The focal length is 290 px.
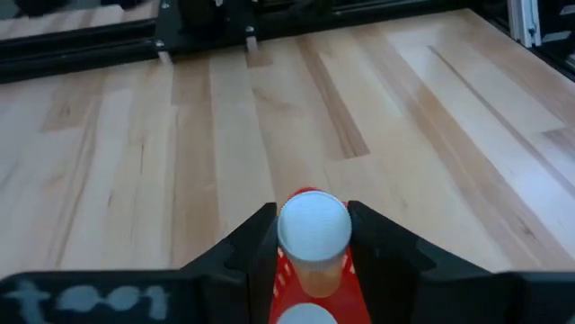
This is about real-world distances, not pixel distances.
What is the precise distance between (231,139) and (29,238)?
168 millimetres

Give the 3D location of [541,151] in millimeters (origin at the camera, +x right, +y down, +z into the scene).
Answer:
(207, -11, 237)

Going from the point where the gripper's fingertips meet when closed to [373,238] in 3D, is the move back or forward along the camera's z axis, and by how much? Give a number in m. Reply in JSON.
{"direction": "back", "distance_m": 0.029}

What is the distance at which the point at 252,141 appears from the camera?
0.26m

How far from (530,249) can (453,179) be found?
2.56 inches

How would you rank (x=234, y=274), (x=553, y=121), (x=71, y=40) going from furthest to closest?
1. (x=71, y=40)
2. (x=553, y=121)
3. (x=234, y=274)

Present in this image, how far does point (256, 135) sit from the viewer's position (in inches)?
10.56

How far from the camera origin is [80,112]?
304mm

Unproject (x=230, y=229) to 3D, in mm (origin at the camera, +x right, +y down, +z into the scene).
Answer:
(-43, 46, 210)

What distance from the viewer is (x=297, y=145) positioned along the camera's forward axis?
0.26 metres

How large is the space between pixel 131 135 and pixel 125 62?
0.14m

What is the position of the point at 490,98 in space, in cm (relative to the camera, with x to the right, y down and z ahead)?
(19.5, -6.5, 28.1)

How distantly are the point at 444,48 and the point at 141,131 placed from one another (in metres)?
0.35

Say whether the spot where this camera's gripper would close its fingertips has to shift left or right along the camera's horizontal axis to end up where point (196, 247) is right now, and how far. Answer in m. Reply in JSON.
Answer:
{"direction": "left", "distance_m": 0.075}

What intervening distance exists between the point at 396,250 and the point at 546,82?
1.120 ft

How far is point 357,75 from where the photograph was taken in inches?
12.50

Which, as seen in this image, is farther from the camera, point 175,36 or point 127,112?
point 175,36

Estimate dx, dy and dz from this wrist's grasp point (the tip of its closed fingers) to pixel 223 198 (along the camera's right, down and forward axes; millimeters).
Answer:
(-62, 7, 117)

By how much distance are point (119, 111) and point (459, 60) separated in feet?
1.23

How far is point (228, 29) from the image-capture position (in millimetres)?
349

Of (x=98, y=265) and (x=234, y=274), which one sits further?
(x=98, y=265)

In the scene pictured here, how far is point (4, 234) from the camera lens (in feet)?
0.71

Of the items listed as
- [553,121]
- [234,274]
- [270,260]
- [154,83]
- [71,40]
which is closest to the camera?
[234,274]

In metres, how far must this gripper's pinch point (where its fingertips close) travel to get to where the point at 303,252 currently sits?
0.03

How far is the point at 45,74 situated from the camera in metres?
0.35

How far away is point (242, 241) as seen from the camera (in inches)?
2.86

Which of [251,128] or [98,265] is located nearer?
[98,265]
